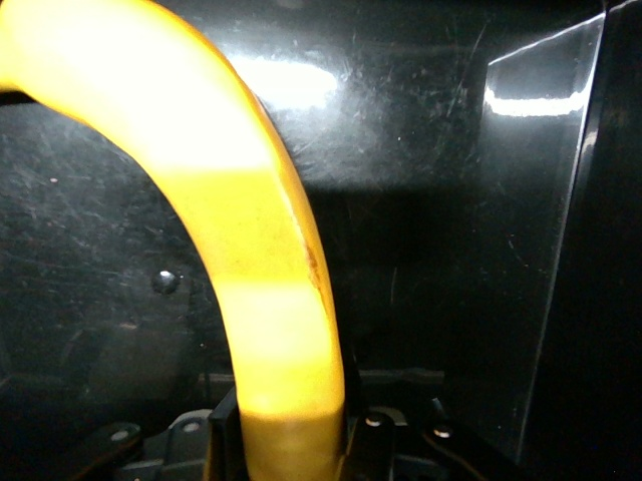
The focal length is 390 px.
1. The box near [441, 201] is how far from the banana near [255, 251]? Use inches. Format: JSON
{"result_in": 3.0}
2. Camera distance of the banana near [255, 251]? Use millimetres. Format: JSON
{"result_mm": 100}
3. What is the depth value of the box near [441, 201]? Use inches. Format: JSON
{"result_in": 5.6}
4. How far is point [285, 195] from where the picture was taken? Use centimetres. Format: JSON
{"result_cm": 9.7}
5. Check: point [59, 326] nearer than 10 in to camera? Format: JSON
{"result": true}
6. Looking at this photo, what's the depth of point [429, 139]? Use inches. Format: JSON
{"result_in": 5.4}
